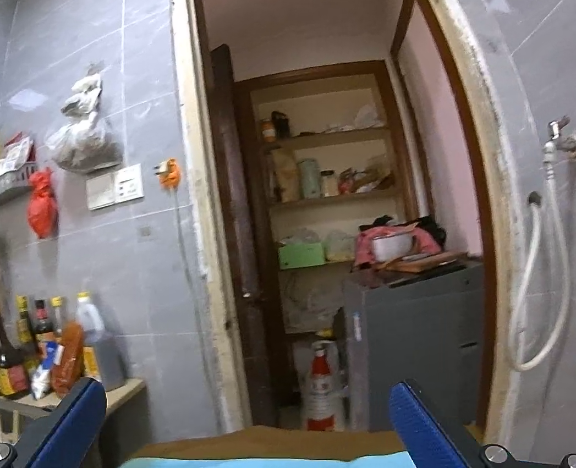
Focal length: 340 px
[INFO] the spot at (300, 288) z-depth: 1962 millimeters.
[INFO] the spot at (508, 143) z-depth: 666 millimeters.
[INFO] the spot at (176, 120) z-depth: 763 millimeters.
[INFO] the spot at (366, 380) z-depth: 1092 millimeters.
